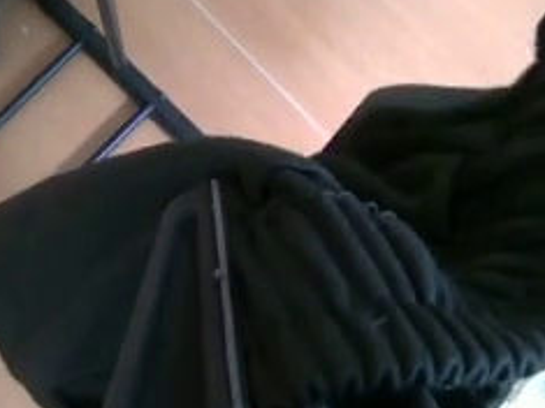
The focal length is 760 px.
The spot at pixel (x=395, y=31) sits 1343 mm from the camera.
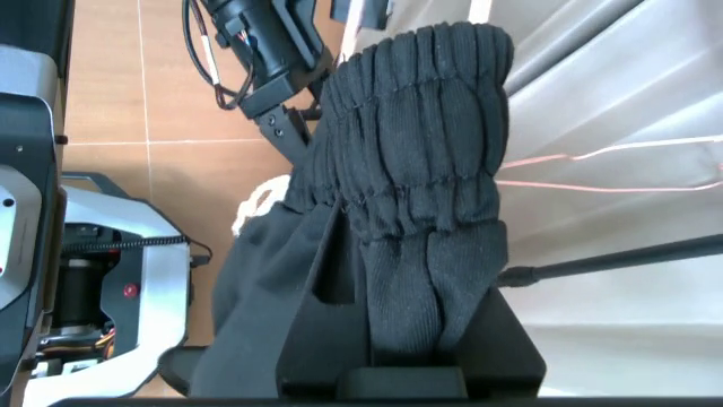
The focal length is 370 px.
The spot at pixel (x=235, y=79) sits 1315 mm from the camera.
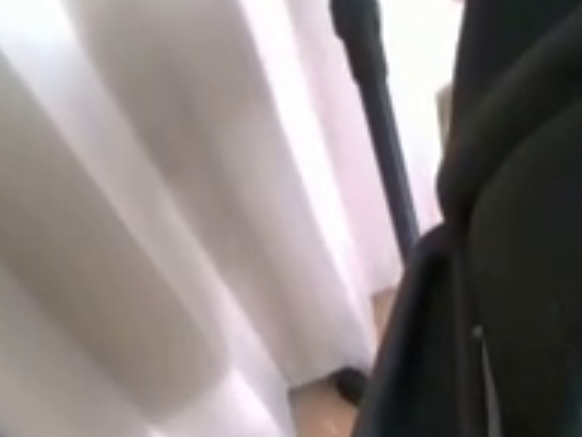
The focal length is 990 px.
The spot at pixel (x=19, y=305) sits 854 mm from the camera.
